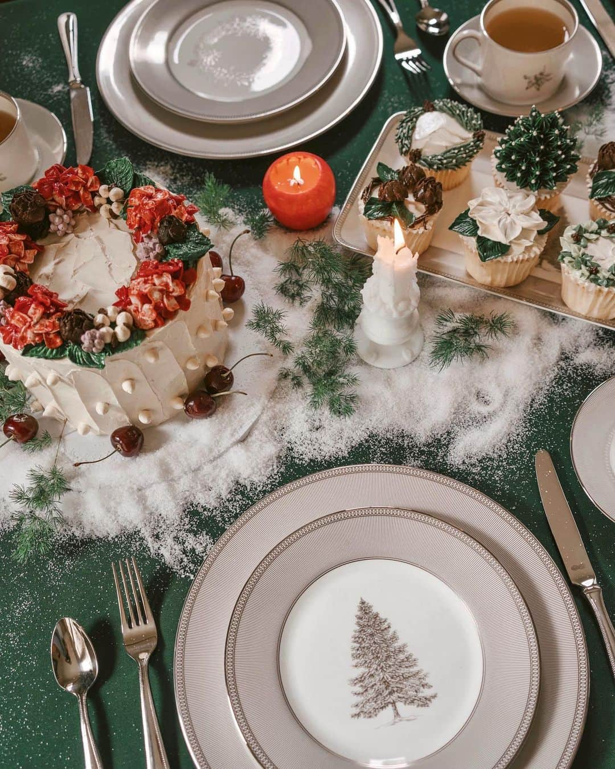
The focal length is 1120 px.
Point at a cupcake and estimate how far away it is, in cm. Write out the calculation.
Pixel: (503, 235)
Opposite edges: (485, 285), (518, 192)
Span in pixels = √((518 - 485)² + (285 - 192)²) = 99 px
Actual span ≈ 8.6 cm
Depth = focal length × actual span / span in pixels = 1120 × 8.6 / 99 = 97.3 cm
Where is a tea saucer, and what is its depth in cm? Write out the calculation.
Pixel: (561, 99)
Opposite edges: (447, 76), (599, 74)
Span in pixels = √((599 - 447)² + (76 - 74)²) = 152 px
Actual span ≈ 15.2 cm
Depth = focal length × actual span / span in pixels = 1120 × 15.2 / 152 = 112.0 cm
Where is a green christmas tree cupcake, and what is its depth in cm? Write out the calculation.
Pixel: (536, 157)
Opposite edges: (538, 207), (541, 112)
Span in pixels = √((541 - 538)² + (207 - 112)²) = 95 px
Actual span ≈ 8.4 cm
Depth = focal length × actual span / span in pixels = 1120 × 8.4 / 95 = 99.0 cm
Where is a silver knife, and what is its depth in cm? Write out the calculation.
Pixel: (76, 90)
Opposite edges: (65, 13), (87, 162)
Span in pixels = √((87 - 65)² + (162 - 13)²) = 151 px
Actual span ≈ 15.5 cm
Depth = focal length × actual span / span in pixels = 1120 × 15.5 / 151 = 115.0 cm
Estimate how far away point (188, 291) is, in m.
0.912
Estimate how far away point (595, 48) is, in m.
1.128
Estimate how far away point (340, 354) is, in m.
1.020
